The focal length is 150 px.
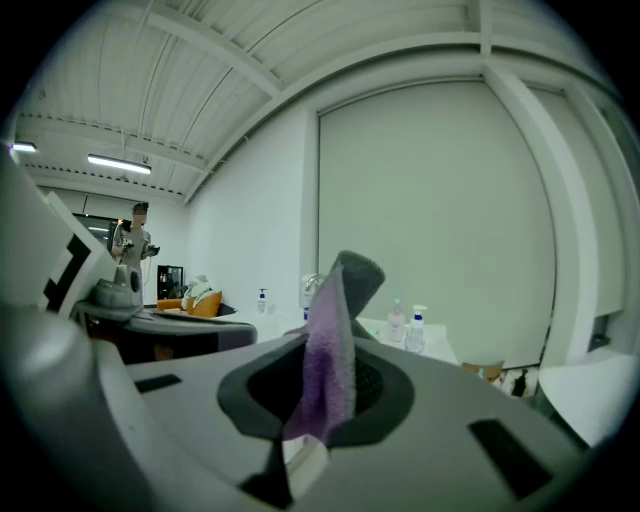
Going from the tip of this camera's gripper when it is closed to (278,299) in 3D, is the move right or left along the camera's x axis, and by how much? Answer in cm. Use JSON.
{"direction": "left", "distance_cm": 28.6}

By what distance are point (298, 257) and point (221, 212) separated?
145.7cm

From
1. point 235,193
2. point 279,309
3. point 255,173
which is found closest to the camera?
point 279,309

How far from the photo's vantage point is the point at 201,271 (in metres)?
1.940

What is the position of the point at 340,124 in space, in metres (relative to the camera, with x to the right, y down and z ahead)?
(0.160, -1.130, 1.028)

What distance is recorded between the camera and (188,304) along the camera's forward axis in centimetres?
153.1

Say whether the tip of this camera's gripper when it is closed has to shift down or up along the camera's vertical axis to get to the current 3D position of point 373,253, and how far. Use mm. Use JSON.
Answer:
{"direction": "up", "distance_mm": 80}

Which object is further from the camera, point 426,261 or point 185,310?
point 185,310

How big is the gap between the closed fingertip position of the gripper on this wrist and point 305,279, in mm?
647

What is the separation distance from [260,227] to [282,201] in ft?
0.944

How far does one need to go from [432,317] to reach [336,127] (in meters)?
1.549

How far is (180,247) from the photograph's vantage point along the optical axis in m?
2.809

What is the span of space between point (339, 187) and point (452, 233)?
762 millimetres

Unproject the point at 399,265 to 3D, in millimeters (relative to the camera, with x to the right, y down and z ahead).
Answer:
(433, 41, 785)

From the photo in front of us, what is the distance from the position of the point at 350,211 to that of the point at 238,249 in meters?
1.065

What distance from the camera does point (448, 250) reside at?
2.147 ft

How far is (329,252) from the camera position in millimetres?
1014

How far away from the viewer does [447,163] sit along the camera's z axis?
64.4 centimetres

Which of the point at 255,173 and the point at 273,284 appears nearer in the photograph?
the point at 273,284

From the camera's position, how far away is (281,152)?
1121 millimetres

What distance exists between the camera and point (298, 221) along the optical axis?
3.098 feet

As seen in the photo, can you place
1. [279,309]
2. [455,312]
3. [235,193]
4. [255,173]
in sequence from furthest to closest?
[235,193] → [255,173] → [279,309] → [455,312]

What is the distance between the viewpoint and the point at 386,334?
57.2cm

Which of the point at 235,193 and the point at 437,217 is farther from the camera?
the point at 235,193

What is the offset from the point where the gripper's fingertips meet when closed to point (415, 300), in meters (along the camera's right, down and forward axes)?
(0.516, 0.177, 0.622)

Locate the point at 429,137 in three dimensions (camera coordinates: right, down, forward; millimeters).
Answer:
(687, -769, 686)

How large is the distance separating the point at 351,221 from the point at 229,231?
1.293 m
